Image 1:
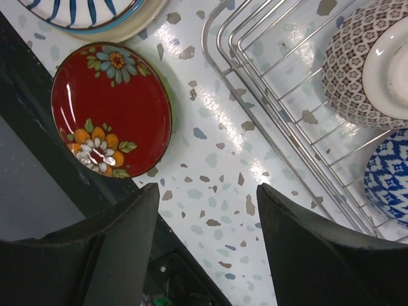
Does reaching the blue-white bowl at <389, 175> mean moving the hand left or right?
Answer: Right
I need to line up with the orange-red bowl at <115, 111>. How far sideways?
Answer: 0.113 metres to the left
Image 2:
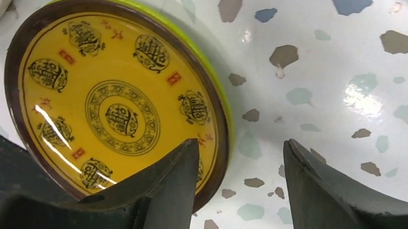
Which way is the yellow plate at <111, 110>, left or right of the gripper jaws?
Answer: Left
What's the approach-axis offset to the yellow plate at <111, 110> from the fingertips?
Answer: Approximately 0.040 metres
